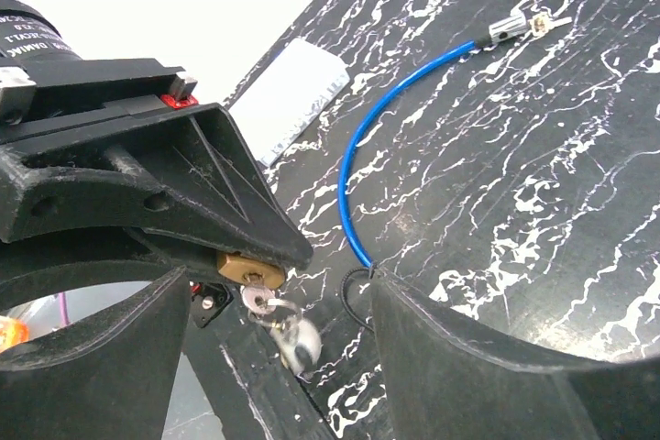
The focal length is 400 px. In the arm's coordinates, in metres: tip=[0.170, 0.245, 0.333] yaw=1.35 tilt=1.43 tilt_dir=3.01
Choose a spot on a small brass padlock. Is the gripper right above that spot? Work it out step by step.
Small brass padlock: pixel (249, 269)
Spot straight below the gripper: (452, 384)
Gap right in the image ≈ -0.018 m
Gap up in the image ≈ 0.009 m
Image right, in the arm's axes = (cos(yaw), sin(yaw)) = (cos(1.35), sin(1.35)) = (0.219, 0.976)
Image up, in the arm's axes = (-sin(yaw), cos(yaw)) = (-0.976, 0.219)
Move = gap right × image right + gap up × image up = -0.018 × (0.219, 0.976) + 0.009 × (-0.976, 0.219) = (-0.013, -0.016) m
New position = tip + move = (0.170, 0.245) + (-0.013, -0.016) = (0.157, 0.229) m
Length of the move = √((-0.013)² + (-0.016)²) = 0.021 m
Lined up (within 0.02 m)? 0.021 ≥ 0.02, so no
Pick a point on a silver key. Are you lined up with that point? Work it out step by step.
Silver key: pixel (259, 299)
Spot straight below the gripper: (452, 384)
Gap right in the image ≈ -0.028 m
Gap up in the image ≈ 0.004 m
Image right, in the arm's axes = (cos(yaw), sin(yaw)) = (cos(1.35), sin(1.35)) = (0.219, 0.976)
Image up, in the arm's axes = (-sin(yaw), cos(yaw)) = (-0.976, 0.219)
Move = gap right × image right + gap up × image up = -0.028 × (0.219, 0.976) + 0.004 × (-0.976, 0.219) = (-0.010, -0.026) m
New position = tip + move = (0.170, 0.245) + (-0.010, -0.026) = (0.160, 0.219) m
Length of the move = √((-0.010)² + (-0.026)²) = 0.028 m
Lined up (within 0.02 m)? 0.028 ≥ 0.02, so no
